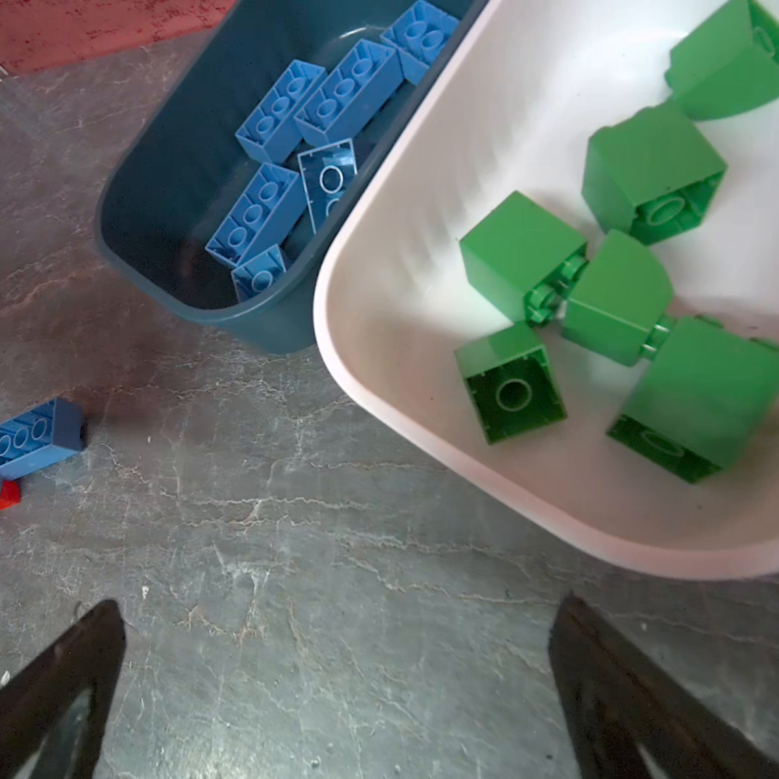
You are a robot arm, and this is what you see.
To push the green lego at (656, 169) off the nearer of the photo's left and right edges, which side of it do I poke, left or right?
Left.
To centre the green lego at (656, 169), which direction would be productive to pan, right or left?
Right.
